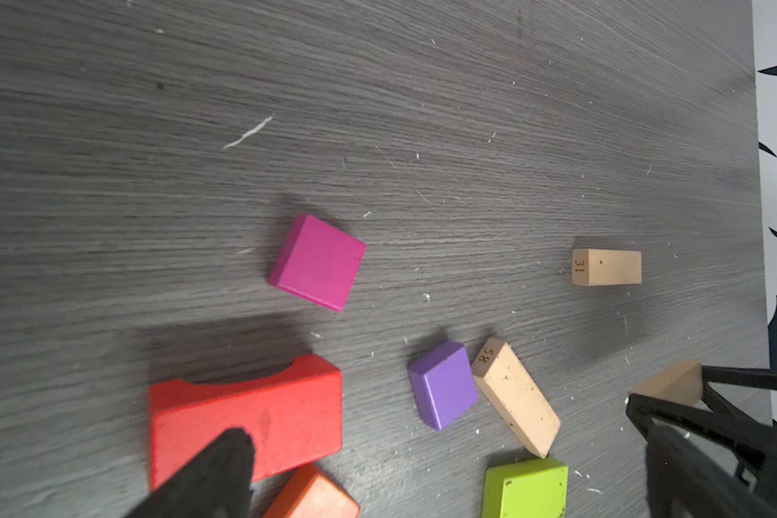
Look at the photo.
Does the lime green block located at (524, 495) lie within pixel columns 0 to width / 2?

No.

To reach the lime green block located at (524, 495) from the image centre, should the gripper move away from or towards the image's left edge?

Away from.

If I poke the right side of the purple cube located at (439, 374), as seen in the image, does it move closer to the red block located at (286, 409)?

Yes.

After rotating the picture half a turn, is the red block located at (286, 409) on the right or left of the purple cube located at (439, 374)?

Right.

